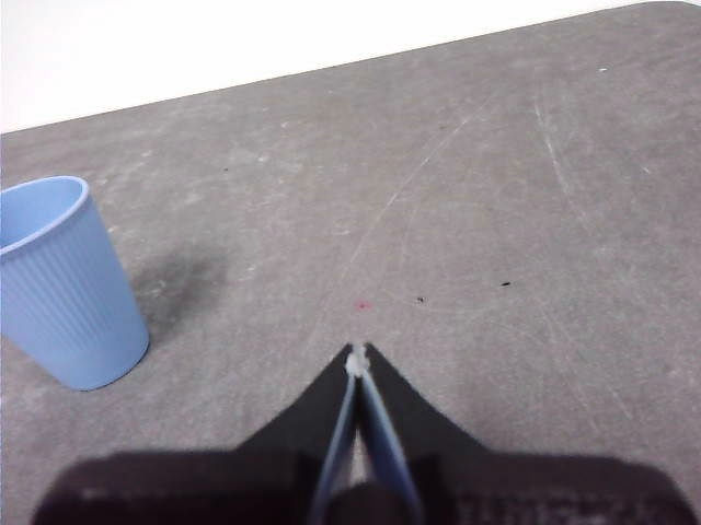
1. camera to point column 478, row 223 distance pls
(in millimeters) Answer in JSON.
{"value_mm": 350}
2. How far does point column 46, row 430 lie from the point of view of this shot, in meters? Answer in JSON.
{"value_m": 0.274}
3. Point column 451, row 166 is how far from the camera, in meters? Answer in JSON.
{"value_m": 0.420}
